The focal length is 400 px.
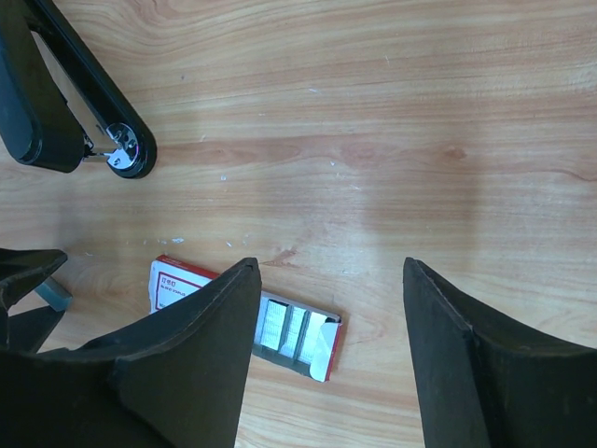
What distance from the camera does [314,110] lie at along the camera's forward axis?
21.6 cm

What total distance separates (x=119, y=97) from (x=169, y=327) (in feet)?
0.71

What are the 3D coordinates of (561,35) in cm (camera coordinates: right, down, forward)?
(11.6, -8.3, 16.6)

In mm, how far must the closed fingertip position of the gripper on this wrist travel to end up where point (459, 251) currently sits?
89

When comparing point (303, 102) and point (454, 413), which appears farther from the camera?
point (303, 102)

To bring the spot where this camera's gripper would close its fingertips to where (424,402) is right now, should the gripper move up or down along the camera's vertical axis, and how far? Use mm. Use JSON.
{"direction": "down", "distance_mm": 33}

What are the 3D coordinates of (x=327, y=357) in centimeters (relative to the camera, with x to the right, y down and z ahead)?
(1.7, 7.4, 22.3)

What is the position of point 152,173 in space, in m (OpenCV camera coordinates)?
(-0.093, -0.033, 0.264)

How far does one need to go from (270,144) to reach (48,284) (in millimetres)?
209

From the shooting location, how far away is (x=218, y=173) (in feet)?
0.80

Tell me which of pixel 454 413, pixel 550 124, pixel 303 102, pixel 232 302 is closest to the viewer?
pixel 454 413

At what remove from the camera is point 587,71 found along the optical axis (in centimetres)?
16.4

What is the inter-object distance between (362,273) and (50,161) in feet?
0.56

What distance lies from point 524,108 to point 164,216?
0.707 ft

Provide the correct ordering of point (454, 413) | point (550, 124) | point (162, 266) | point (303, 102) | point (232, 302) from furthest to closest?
point (162, 266), point (303, 102), point (550, 124), point (232, 302), point (454, 413)

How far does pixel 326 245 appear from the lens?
0.737 ft

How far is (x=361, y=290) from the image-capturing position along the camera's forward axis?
22.0 cm

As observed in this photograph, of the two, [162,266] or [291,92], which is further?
[162,266]

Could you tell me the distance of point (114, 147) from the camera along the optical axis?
24.8 cm

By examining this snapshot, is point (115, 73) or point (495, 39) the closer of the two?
point (495, 39)

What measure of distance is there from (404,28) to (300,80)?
0.194ft

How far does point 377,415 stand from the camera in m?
0.23

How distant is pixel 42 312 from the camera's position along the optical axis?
30.2 centimetres

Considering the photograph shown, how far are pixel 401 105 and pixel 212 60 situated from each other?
11.4 centimetres

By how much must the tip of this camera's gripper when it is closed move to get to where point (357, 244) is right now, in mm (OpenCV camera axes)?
(26, -6, 68)

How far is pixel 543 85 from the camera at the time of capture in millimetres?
172

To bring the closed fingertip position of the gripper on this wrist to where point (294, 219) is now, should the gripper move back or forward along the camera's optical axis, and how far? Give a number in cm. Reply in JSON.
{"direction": "forward", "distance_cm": 8.1}
